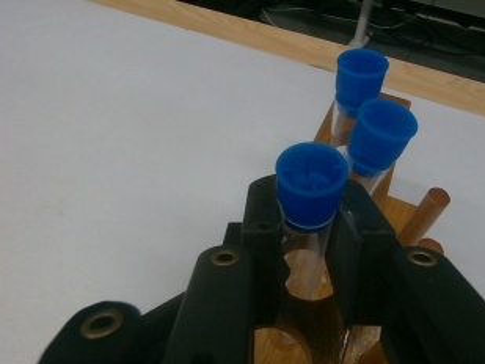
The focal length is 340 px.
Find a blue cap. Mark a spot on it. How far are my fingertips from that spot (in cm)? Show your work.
Where the fingertips would meet: pixel (296, 207), depth ≈ 11.2 cm
Blue cap: pixel (313, 167), depth ≈ 8.2 cm
Ahead = object depth − fingertip depth = 8.2 − 11.2 = -3.0 cm
Right of the fingertips ≈ 0.2 cm
Down from the fingertips ≈ -1.2 cm
Distance = √(ahead² + right² + down²) = √((-3.0)² + 0.2² + (-1.2)²) = 3.2 cm
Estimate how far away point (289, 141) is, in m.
0.27
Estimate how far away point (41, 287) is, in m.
0.18
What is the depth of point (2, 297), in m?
0.18
